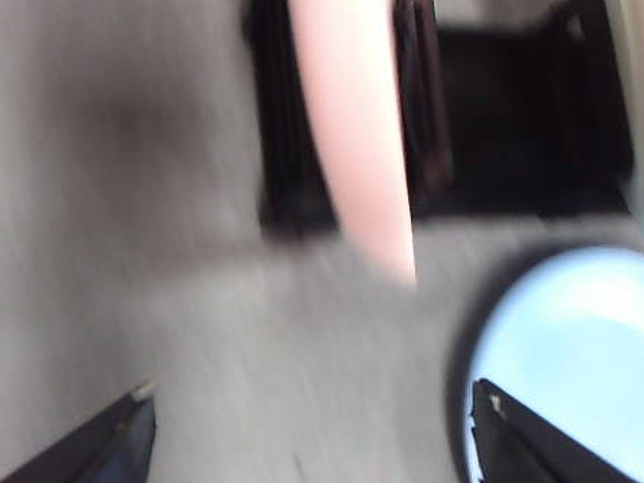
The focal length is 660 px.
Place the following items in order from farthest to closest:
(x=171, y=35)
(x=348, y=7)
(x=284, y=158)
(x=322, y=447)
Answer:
1. (x=171, y=35)
2. (x=322, y=447)
3. (x=284, y=158)
4. (x=348, y=7)

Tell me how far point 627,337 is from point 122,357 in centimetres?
28.8

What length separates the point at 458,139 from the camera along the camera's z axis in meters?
0.383

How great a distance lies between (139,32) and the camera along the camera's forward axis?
13.60 inches

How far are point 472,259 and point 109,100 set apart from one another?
21.6 cm

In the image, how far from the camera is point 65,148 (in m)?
0.320

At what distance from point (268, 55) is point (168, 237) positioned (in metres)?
0.105

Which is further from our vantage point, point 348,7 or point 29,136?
point 29,136

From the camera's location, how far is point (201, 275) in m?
0.328

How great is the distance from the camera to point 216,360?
1.054 feet

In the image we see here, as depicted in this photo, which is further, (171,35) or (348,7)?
(171,35)

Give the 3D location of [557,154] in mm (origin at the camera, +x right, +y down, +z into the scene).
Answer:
(139, -52, 392)

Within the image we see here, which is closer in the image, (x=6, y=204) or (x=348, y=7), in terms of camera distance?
(x=348, y=7)

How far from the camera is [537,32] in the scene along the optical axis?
394 millimetres

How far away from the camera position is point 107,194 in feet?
1.056

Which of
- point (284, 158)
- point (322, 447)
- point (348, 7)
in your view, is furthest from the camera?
point (322, 447)

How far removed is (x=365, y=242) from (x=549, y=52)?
0.223 meters

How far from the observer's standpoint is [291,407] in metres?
0.328

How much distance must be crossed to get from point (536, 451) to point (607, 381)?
0.326m

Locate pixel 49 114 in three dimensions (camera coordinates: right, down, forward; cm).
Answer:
(-13.3, -6.2, 32.1)

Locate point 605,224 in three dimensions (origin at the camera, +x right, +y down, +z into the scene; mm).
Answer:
(177, -10, 415)

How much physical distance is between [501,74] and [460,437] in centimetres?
21.5

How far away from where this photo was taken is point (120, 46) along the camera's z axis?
0.340m
